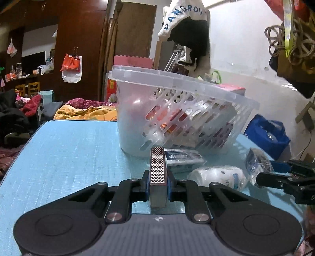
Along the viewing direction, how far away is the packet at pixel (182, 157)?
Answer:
The packet at pixel (182, 157) sits about 8.1 in away.
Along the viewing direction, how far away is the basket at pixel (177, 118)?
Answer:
The basket at pixel (177, 118) sits about 8.3 in away.
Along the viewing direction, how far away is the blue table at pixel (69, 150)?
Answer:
The blue table at pixel (69, 150) sits about 8.3 in away.
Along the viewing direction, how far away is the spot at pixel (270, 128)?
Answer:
The spot at pixel (270, 128) sits about 24.9 in away.
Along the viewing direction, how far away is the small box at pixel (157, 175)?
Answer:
The small box at pixel (157, 175) sits about 5.1 in away.
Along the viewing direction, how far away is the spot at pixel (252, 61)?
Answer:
The spot at pixel (252, 61) sits about 28.0 in away.
